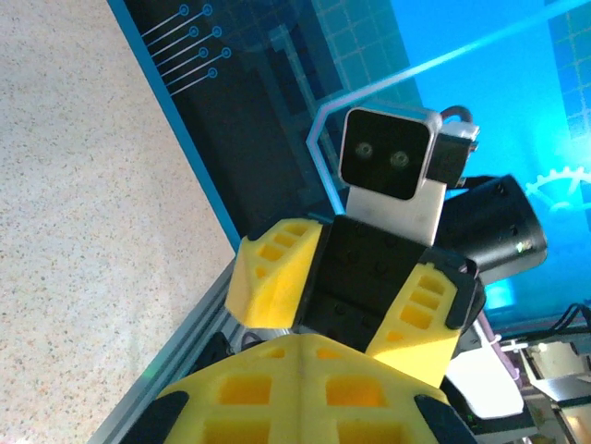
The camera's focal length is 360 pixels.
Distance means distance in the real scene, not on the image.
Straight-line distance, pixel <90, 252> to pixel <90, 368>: 124 millimetres.
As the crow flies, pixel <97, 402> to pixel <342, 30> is 602 millimetres.
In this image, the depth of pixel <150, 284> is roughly 476 millimetres.
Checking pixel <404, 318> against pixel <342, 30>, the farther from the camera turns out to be pixel <342, 30>.
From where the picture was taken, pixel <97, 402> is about 361 millimetres away.
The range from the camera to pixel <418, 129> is 163 millimetres.
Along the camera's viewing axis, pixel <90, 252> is 408 millimetres out.
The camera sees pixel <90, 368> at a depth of 365 millimetres.
